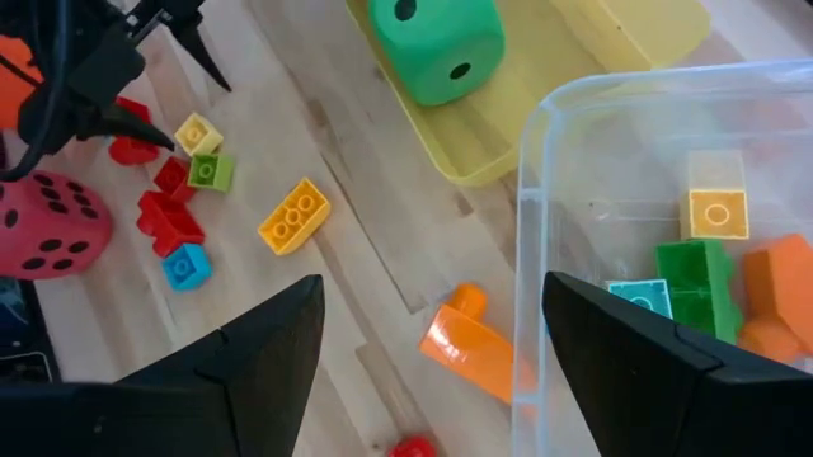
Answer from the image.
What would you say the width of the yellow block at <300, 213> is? Roughly 3.8 centimeters
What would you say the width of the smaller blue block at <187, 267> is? Roughly 4.0 centimeters
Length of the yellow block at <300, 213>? Roughly 6.3 centimeters
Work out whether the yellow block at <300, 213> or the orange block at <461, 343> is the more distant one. The yellow block
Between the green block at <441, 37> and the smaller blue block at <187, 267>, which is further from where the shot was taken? The smaller blue block
